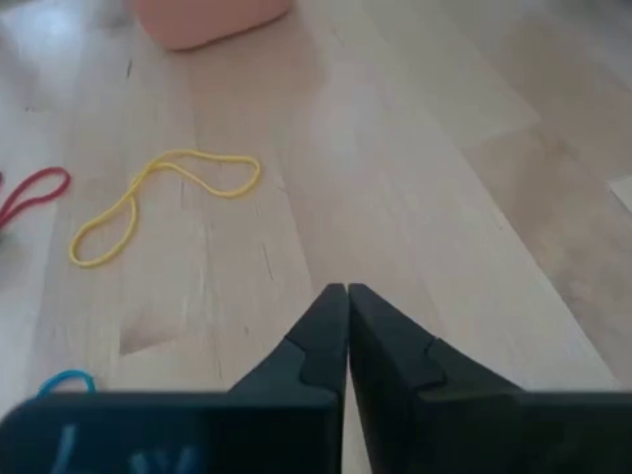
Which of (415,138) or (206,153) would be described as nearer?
(415,138)

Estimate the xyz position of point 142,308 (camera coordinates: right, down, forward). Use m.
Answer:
(-0.083, 0.035, 0.206)

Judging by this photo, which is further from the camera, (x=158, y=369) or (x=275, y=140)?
(x=275, y=140)

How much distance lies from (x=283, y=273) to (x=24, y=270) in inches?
6.00

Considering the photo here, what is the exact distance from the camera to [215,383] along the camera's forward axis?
17.7cm

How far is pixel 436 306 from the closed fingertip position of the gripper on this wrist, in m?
0.08

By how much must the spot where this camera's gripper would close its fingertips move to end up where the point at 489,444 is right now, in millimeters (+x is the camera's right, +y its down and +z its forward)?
(7, 1, -68)

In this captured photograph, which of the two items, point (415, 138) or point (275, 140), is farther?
point (275, 140)

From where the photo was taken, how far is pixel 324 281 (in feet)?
0.64

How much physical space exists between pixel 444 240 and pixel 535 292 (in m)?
0.04

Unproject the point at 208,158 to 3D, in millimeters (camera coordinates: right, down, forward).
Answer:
(-65, -48, 261)

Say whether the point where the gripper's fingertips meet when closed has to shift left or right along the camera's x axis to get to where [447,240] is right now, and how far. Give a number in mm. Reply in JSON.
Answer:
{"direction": "right", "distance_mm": 50}

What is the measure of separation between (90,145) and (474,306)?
0.878 ft

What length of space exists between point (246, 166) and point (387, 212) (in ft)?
0.29

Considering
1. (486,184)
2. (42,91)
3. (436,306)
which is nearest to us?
(436,306)

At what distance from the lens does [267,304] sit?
0.636 feet

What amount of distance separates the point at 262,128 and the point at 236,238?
0.08 meters

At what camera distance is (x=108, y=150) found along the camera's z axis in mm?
288

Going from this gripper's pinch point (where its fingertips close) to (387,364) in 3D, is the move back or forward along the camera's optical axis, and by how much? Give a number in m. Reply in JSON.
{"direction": "back", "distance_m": 0.038}

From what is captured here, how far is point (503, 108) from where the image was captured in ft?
0.77

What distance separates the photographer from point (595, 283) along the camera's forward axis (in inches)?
6.68

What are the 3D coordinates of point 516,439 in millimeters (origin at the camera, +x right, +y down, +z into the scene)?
(17, 17, 37)

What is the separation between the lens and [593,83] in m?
0.23

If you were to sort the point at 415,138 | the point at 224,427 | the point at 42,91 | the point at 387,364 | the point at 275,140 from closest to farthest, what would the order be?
the point at 224,427
the point at 387,364
the point at 415,138
the point at 275,140
the point at 42,91

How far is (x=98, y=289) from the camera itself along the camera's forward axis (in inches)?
8.62

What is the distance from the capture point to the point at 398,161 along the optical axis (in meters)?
0.23

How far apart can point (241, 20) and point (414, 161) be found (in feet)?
0.64
